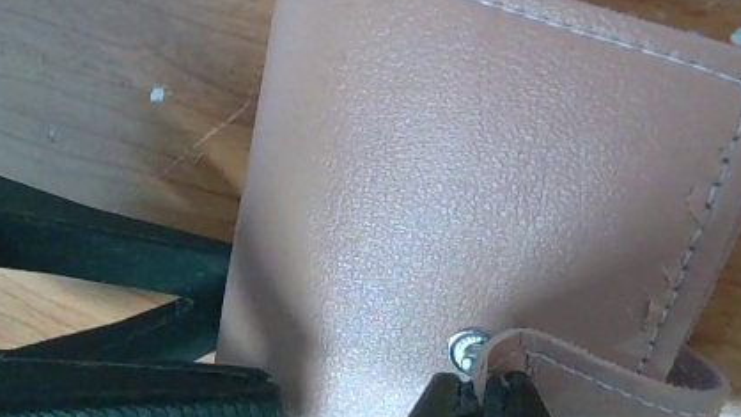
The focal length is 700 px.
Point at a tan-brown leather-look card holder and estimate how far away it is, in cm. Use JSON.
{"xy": [514, 162], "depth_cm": 9.2}
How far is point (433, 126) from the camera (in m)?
0.095
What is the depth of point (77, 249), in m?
0.122
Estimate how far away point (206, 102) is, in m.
0.137
